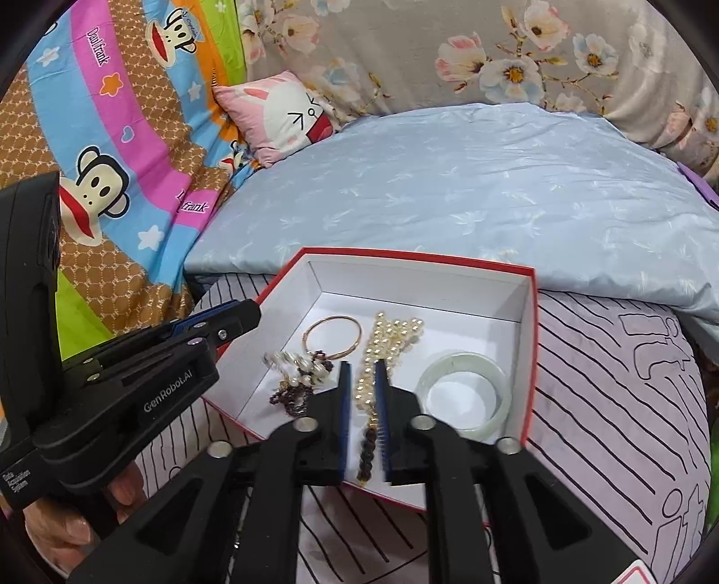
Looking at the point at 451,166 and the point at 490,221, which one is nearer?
the point at 490,221

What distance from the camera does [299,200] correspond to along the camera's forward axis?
1.551ft

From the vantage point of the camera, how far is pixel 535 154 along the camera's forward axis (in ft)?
1.41

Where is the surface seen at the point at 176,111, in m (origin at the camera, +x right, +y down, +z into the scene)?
(-0.485, -0.502, 0.481)

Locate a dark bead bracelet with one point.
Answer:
(369,449)

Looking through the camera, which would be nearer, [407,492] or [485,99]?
[407,492]

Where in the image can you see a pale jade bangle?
(465, 395)

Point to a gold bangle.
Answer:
[334,336]

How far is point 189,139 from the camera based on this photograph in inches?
21.98

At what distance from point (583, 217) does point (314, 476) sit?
395 mm

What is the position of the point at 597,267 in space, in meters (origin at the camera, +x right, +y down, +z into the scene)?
(0.245, -0.037, 0.210)

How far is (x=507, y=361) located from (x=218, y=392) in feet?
0.82

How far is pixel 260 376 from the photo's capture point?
25.9 centimetres

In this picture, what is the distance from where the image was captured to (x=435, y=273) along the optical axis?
0.24 metres

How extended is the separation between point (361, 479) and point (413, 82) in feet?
3.45

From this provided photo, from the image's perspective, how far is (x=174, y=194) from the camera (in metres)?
0.50

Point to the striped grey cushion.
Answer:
(619, 404)

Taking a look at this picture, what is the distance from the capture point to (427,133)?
63.9 centimetres

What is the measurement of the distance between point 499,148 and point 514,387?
1.728 ft

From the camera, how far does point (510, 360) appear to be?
209 mm

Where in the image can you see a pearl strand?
[388, 341]
